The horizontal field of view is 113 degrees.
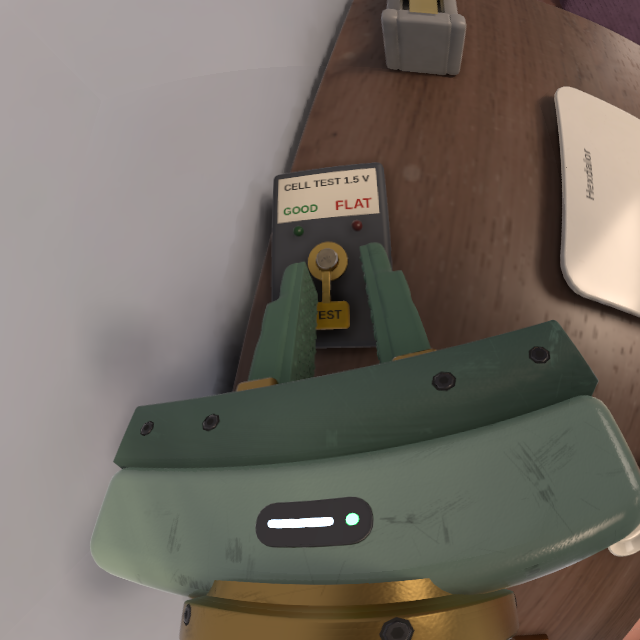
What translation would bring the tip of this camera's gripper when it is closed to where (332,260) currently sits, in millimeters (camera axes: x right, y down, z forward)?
(-2, -9, 21)

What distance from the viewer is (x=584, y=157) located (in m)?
0.146

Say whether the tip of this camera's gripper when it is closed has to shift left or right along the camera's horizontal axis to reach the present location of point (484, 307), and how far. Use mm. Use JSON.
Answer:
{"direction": "right", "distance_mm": 89}

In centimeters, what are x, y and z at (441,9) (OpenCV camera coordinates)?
(10.3, -26.4, 17.0)

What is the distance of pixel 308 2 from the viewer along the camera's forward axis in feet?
0.574

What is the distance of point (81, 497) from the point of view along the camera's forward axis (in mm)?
105

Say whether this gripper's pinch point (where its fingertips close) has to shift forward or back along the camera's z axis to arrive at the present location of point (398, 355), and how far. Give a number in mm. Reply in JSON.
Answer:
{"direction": "back", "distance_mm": 68}

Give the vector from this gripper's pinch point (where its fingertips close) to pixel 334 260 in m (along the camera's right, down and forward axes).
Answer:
(0.000, -0.009, 0.021)

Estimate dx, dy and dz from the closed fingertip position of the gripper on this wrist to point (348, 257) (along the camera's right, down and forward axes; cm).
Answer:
(0.7, -1.1, 2.5)

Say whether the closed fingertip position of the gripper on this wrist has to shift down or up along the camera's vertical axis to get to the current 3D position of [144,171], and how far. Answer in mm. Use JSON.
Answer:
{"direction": "up", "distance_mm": 39}

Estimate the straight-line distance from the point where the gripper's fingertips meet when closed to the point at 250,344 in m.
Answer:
0.086

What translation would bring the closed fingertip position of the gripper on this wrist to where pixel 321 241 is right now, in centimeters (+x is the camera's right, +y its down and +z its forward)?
(-0.7, -2.1, 2.9)

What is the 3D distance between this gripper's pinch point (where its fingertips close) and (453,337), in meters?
0.082

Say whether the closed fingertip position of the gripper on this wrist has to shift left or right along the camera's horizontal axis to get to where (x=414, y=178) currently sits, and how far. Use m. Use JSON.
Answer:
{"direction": "right", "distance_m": 0.053}

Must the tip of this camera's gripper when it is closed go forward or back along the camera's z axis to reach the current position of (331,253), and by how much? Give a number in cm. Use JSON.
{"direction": "forward", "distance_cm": 2.1}

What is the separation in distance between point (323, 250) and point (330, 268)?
11 millimetres

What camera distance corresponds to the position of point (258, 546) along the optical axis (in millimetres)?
42

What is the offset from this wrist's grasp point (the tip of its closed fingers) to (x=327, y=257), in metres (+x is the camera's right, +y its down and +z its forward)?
(-0.004, -0.011, 0.022)
